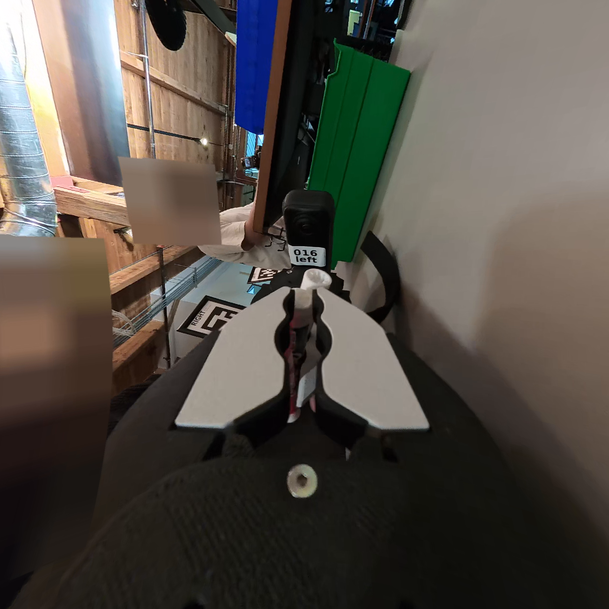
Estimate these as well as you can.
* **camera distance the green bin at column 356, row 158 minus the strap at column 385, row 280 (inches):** 6
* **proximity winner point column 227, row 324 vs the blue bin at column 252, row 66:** point column 227, row 324
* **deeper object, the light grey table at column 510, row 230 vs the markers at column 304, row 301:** markers
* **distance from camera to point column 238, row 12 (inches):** 24
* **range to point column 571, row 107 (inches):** 3
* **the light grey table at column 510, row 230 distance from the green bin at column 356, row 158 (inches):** 13
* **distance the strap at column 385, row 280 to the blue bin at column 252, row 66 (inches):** 30
